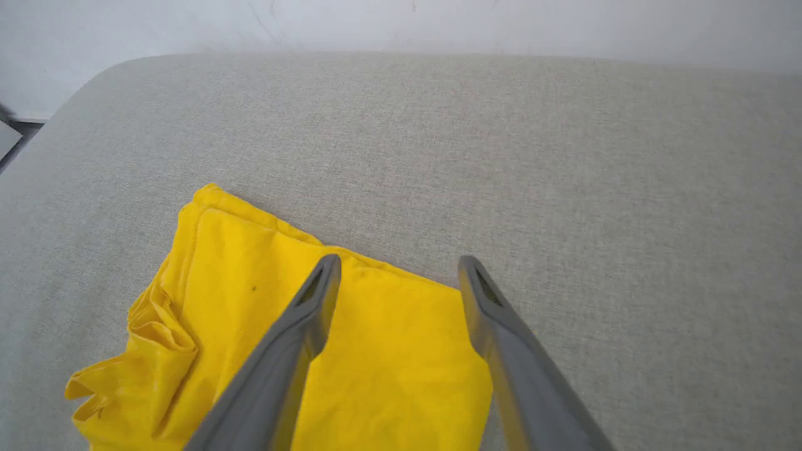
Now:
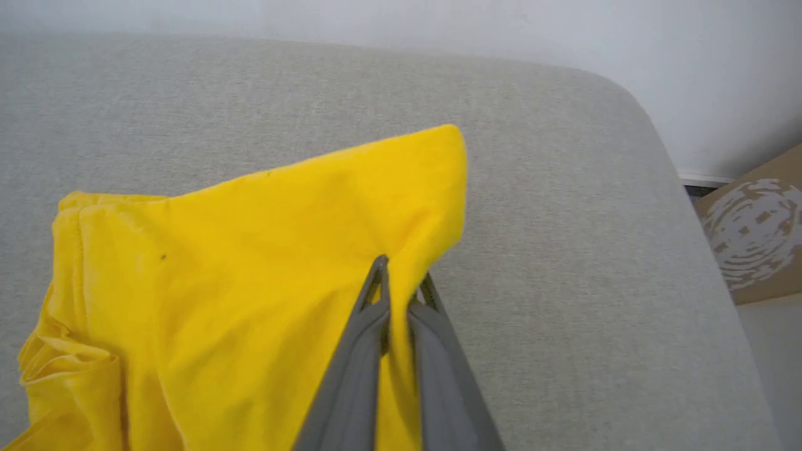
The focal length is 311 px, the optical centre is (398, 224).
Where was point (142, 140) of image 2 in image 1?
[432, 142]
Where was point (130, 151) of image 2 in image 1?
[423, 151]
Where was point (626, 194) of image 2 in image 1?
out of view
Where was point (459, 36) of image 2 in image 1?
[709, 47]
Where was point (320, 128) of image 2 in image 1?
[601, 140]
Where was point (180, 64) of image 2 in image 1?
[446, 75]
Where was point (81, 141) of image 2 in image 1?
[379, 139]
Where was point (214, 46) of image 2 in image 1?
[470, 59]
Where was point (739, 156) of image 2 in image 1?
out of view
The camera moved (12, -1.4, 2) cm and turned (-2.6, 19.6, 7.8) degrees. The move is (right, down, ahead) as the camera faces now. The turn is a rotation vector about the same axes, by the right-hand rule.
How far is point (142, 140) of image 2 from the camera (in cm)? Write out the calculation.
Same point in image 1: (432, 142)
Lens distortion: small
With the camera's turn undone = (432, 142) rotated by (2.6, -19.6, -7.8) degrees = (311, 128)
Shift in x = 311 - 142 = 169 px
Pixels from centre = 311 - 398 = -87 px
Depth = (focal length · move right - pixels from centre · move ahead) / shift = (311 · 12 - (-87) · 2) / 169 = (3732 - (-174)) / 169 = 3906 / 169 = 23.1 cm
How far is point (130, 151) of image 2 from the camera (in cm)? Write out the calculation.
Same point in image 1: (423, 151)
Lens distortion: too large to triangulate
Depth ≈ 21.6 cm
